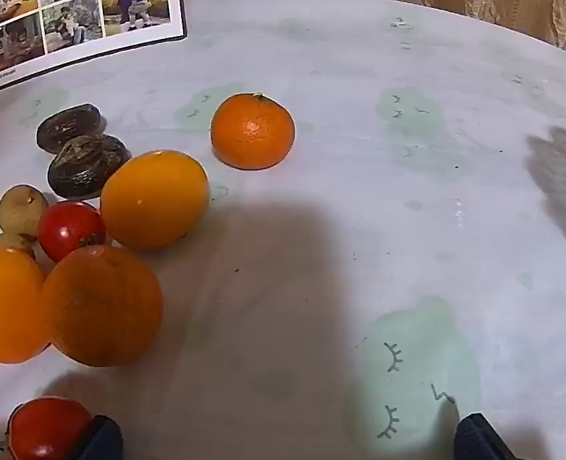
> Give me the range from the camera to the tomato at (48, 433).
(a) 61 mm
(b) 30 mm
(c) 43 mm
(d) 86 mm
d
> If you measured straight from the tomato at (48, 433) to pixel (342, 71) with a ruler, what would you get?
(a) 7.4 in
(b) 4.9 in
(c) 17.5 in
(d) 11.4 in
d
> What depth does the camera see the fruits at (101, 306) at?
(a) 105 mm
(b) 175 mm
a
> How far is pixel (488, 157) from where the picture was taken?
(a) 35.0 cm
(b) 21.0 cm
b
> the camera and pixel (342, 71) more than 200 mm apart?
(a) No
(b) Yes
b
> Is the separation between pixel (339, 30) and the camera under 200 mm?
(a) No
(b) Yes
a
